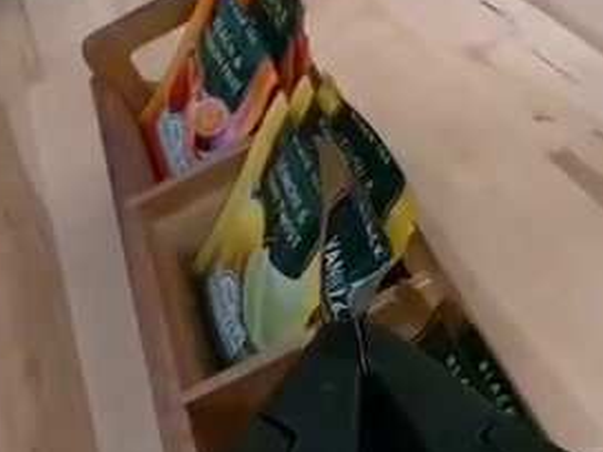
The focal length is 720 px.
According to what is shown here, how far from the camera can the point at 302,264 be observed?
0.613ft

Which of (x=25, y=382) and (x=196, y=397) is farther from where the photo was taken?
(x=25, y=382)

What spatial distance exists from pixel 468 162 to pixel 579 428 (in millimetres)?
103

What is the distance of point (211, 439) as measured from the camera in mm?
173

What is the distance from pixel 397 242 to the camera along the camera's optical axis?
17.0cm

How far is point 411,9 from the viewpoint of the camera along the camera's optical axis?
0.322 meters

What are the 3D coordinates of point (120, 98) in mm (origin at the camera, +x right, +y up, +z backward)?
(-71, 50, -280)

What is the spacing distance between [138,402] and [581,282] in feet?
0.480

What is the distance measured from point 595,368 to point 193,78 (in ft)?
0.529

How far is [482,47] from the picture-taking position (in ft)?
0.953

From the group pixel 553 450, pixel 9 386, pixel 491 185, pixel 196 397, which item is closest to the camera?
pixel 553 450

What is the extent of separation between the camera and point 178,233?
0.232 m

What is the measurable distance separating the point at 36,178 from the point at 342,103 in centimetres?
20.0

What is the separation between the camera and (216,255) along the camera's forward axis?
22.9 centimetres

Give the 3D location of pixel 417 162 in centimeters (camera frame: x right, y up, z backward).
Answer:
(4.3, 2.3, -26.4)

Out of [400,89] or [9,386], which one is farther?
[400,89]

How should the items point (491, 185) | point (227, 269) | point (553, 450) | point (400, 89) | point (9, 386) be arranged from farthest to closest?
point (400, 89)
point (9, 386)
point (491, 185)
point (227, 269)
point (553, 450)

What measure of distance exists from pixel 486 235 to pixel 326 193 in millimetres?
72

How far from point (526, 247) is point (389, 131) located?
0.078 m

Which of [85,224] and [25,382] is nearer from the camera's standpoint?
[25,382]

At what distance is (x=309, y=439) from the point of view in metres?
0.068

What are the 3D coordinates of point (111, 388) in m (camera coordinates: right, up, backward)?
(-0.066, -0.056, -0.248)

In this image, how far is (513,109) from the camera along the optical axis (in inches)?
10.37
